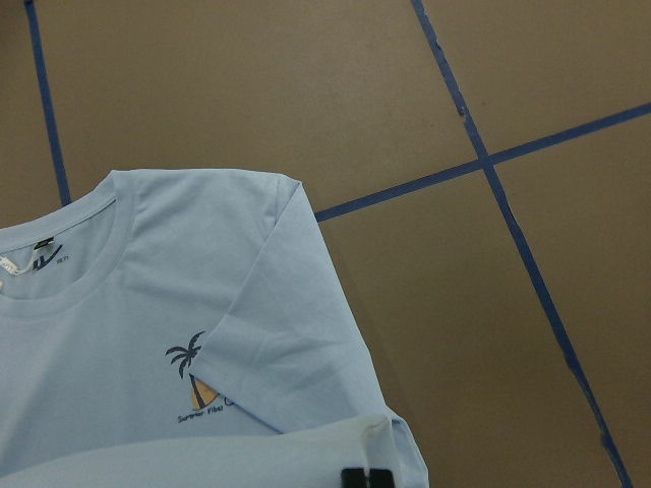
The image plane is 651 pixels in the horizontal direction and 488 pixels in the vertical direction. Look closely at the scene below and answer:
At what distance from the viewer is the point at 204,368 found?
40.8 centimetres

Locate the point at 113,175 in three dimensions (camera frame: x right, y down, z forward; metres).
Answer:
(-0.209, -0.066, 0.461)

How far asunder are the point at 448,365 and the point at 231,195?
0.250 meters

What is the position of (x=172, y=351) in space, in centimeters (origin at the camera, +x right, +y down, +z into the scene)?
(-13.6, 9.6, 41.5)

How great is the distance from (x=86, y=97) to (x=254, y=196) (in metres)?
0.214

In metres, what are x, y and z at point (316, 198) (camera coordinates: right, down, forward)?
(-0.009, -0.041, 0.445)

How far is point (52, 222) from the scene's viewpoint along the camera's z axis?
1.490ft

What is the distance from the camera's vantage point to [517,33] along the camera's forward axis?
1.552ft

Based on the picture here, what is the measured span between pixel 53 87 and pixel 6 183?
0.111m

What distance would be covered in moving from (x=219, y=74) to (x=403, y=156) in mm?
207

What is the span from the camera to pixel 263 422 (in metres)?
0.396

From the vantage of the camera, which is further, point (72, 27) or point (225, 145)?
point (72, 27)

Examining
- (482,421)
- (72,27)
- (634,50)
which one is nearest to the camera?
(482,421)

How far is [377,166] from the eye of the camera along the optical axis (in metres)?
0.448

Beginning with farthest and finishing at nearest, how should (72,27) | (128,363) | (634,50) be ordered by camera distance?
1. (72,27)
2. (634,50)
3. (128,363)

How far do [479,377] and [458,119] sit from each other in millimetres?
240

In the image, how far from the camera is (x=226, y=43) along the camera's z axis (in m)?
0.492

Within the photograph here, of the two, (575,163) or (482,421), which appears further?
(575,163)

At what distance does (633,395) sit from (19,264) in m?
0.557

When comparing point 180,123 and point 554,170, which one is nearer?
point 554,170

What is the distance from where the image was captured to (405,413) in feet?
1.290

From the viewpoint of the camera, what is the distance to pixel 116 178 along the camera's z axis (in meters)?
0.460

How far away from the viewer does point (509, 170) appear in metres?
0.439
